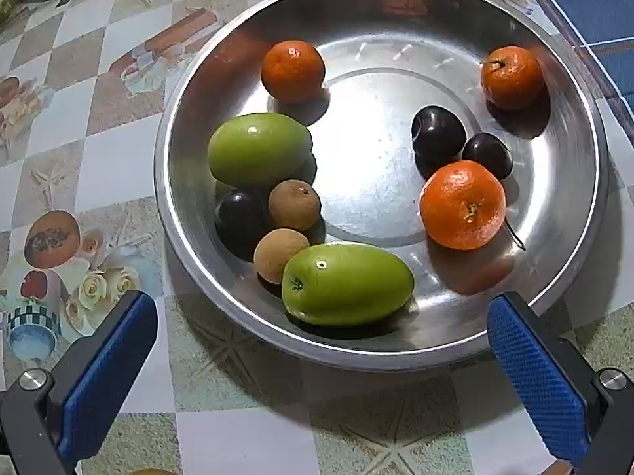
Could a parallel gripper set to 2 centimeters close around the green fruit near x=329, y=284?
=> no
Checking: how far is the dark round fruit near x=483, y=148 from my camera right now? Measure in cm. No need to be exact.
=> Looks like 19 centimeters.
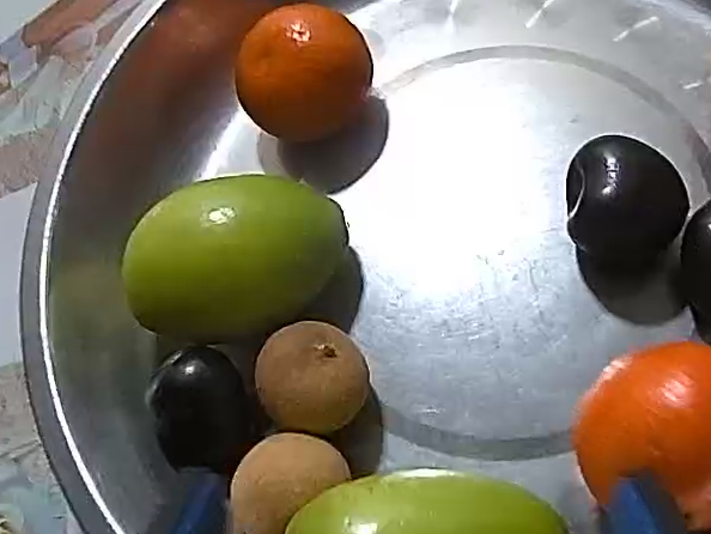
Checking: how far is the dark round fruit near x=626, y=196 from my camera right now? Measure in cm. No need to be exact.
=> Looks like 16 centimeters.
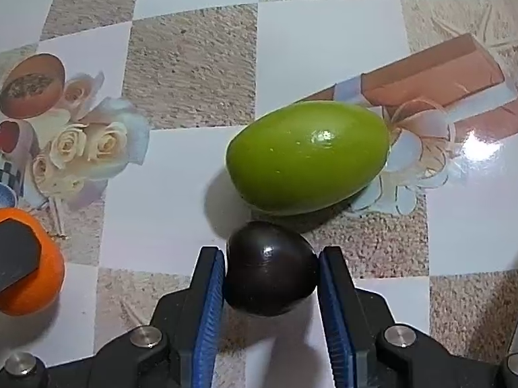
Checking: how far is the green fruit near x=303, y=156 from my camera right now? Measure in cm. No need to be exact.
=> Looks like 13 centimeters.
